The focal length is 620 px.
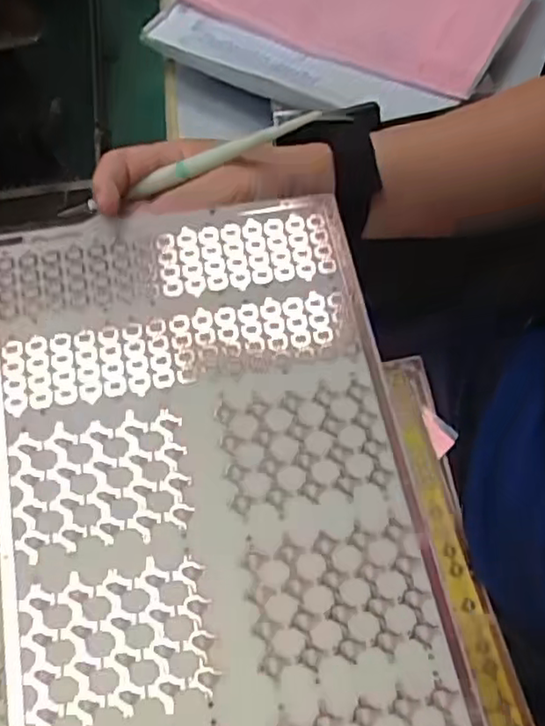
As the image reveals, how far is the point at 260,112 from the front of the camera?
0.62m

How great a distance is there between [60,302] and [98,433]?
0.07 meters

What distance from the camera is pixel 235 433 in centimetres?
28.5

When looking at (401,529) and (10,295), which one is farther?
(10,295)

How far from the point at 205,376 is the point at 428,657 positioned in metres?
0.16

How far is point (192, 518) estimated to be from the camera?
0.27 m

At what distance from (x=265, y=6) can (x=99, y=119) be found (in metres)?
0.45

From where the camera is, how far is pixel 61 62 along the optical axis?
843 mm

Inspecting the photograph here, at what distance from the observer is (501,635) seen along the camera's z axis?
1.364 feet

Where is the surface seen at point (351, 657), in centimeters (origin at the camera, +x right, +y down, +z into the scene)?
(3.2, 12.2, 23.8)

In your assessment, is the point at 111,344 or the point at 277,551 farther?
the point at 111,344

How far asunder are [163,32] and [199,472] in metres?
0.49

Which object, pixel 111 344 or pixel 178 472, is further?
pixel 111 344

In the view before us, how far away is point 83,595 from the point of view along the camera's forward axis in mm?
248

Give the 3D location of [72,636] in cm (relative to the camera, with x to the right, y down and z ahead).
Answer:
(-8.2, 11.3, 23.9)

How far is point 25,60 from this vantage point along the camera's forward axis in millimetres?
803

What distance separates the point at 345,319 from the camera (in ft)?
1.03

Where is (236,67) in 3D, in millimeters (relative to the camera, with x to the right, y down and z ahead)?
(-32, -253, 594)

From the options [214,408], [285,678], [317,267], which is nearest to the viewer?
[285,678]

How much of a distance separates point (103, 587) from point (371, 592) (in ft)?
0.37

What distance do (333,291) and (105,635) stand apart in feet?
0.64

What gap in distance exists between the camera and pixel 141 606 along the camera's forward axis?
0.25 meters

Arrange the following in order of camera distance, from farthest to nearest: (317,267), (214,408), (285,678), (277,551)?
1. (317,267)
2. (214,408)
3. (277,551)
4. (285,678)
